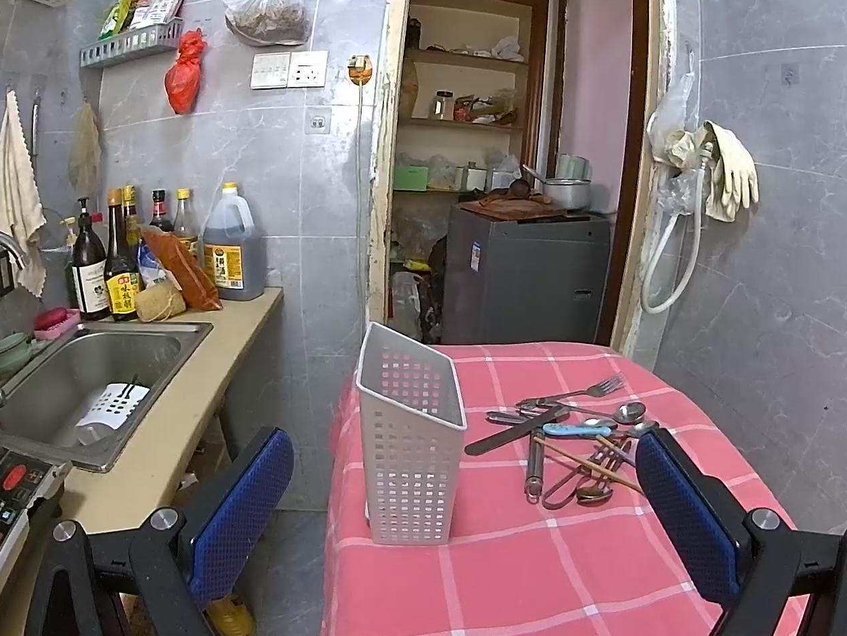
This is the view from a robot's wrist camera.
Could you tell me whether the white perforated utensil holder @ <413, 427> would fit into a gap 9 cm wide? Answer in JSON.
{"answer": true}
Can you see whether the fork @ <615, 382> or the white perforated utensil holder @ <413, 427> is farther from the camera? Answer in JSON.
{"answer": "fork"}
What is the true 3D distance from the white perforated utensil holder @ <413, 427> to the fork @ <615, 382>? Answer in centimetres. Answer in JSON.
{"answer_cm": 43.0}
